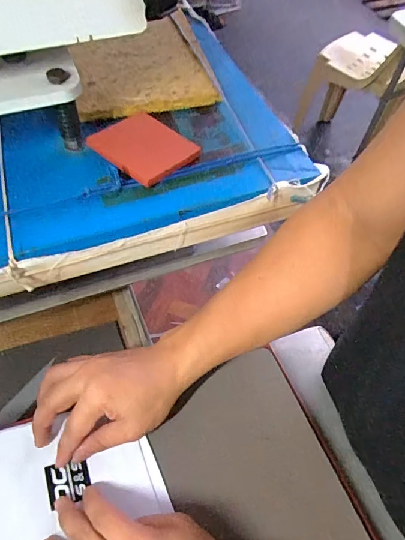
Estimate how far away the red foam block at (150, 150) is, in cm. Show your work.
Edges: (86, 139), (200, 153)
Real size: about 11.7 cm
Size in the image = sqrt((200 - 86)^2 + (153 - 139)^2) = 115 px
Focal length: about 370 px
Depth = focal length * real size / size in the image = 370 * 11.7 / 115 = 37.6 cm
